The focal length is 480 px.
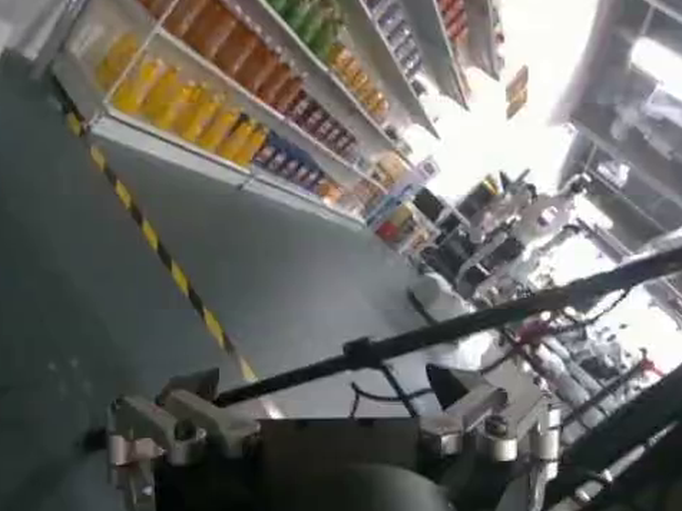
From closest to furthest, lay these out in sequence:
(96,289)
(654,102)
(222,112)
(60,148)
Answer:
(96,289) → (60,148) → (222,112) → (654,102)

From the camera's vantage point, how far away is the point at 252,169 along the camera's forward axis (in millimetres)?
2445

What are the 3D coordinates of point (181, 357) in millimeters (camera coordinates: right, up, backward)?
(-368, -233, -1061)

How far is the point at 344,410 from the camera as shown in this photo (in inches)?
58.68

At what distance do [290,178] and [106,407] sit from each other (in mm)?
2206

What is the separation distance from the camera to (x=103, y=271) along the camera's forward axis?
3.542 ft

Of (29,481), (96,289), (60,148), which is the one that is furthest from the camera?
(60,148)

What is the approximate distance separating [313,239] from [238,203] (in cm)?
72.7

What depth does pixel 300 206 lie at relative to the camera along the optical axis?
3265 millimetres

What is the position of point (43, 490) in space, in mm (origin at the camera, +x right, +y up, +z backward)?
(-404, -319, -604)

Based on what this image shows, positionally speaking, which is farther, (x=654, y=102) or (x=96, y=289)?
(x=654, y=102)

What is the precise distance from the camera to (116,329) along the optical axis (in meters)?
0.958

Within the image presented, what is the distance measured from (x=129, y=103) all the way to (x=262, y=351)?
0.969 metres

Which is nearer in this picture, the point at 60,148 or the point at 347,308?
the point at 60,148

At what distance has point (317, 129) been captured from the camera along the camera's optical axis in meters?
2.679

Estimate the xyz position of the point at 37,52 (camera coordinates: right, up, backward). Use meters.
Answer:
(-1.065, 0.715, -1.589)

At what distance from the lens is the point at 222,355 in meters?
1.198

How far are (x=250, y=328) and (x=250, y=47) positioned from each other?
108.3 cm

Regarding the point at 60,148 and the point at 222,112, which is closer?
the point at 60,148

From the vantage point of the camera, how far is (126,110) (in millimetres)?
1602

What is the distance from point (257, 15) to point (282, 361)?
51.05 inches

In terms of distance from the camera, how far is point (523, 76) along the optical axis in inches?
180.69

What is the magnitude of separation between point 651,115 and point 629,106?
0.242m
